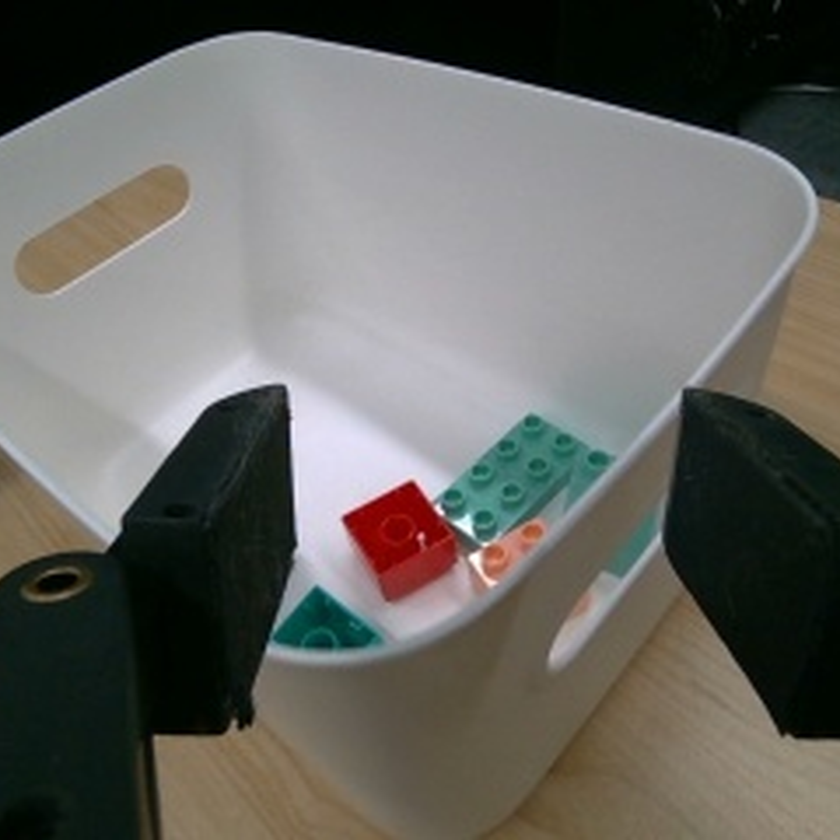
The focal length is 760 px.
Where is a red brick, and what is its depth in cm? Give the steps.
Location: (400, 537)
Opposite edges: (380, 495), (429, 583)
Apparent size = sqrt((429 - 380)^2 + (583 - 495)^2) = 101 px
Physical size ≈ 3.9 cm
Distance from the camera = focal length * physical size / apparent size = 760 * 3.9 / 101 = 29.3 cm
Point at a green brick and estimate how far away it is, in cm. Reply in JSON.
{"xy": [526, 470], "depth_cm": 30.0}
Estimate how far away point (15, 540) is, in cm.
34.0
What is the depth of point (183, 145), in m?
0.324
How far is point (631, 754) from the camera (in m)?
0.241
